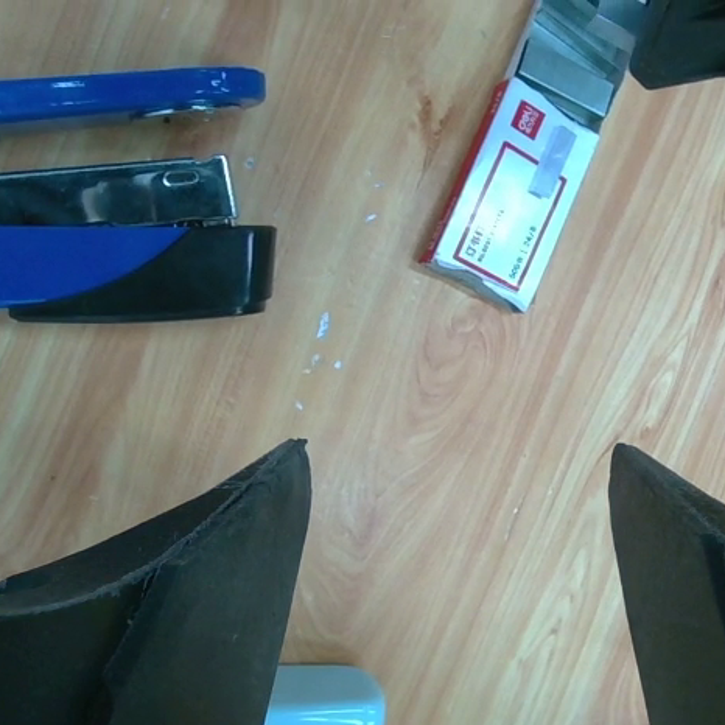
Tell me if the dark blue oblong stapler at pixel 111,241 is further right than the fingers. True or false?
False.
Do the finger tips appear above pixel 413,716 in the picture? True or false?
True.
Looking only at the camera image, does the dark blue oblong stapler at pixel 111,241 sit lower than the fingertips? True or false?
False.
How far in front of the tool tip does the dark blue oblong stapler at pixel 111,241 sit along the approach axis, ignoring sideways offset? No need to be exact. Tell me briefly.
About 51 mm, forward only.
